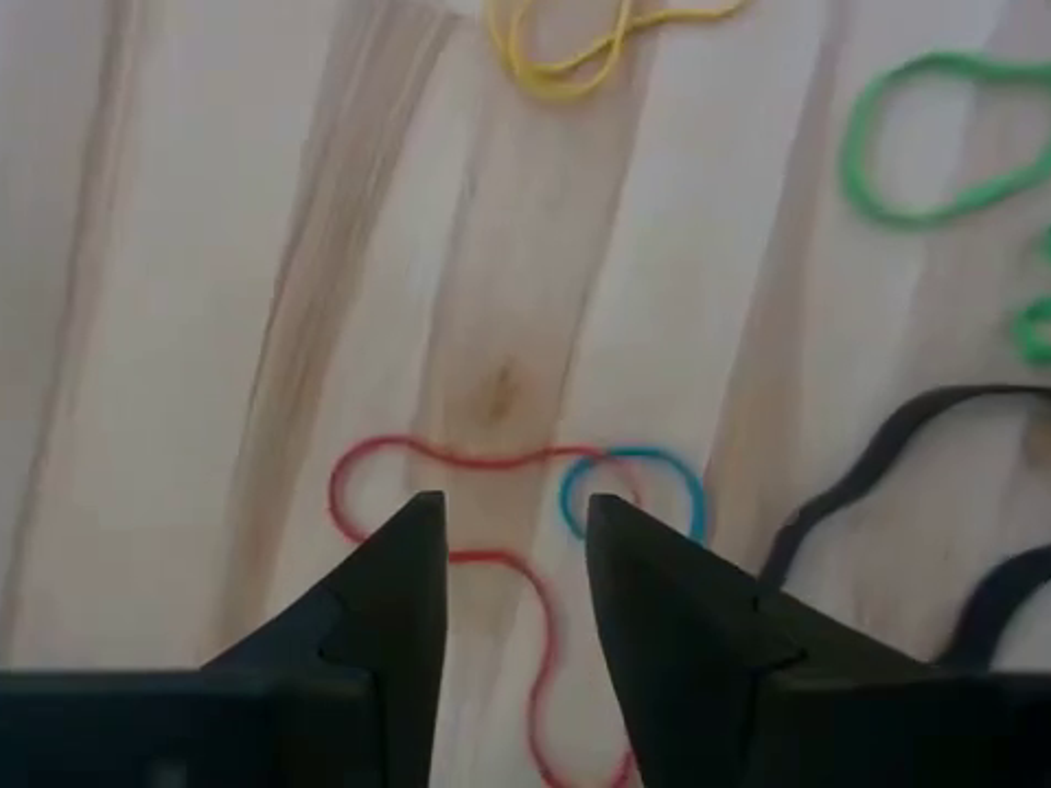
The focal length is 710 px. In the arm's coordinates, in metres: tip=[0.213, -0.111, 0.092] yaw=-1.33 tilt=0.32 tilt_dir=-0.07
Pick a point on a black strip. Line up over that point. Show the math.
Black strip: at (1034, 568)
Spot straight below the gripper: (460, 454)
Gap right in the picture ≈ 0.170 m
Gap up in the picture ≈ -0.034 m
Picture right, in the arm's axes = (cos(yaw), sin(yaw)) = (cos(-1.33), sin(-1.33)) = (0.238, -0.971)
Picture up, in the arm's axes = (-sin(yaw), cos(yaw)) = (0.971, 0.238)
Move = gap right × picture right + gap up × picture up = 0.170 × (0.238, -0.971) + (-0.034) × (0.971, 0.238) = (0.007, -0.173) m
Target = tip + move = (0.213, -0.111) + (0.007, -0.173) = (0.220, -0.284) m
Distance to move = √(0.007² + (-0.173)²) = 0.173 m
Already lined up (within 0.02 m)? 0.173 ≥ 0.02, so no
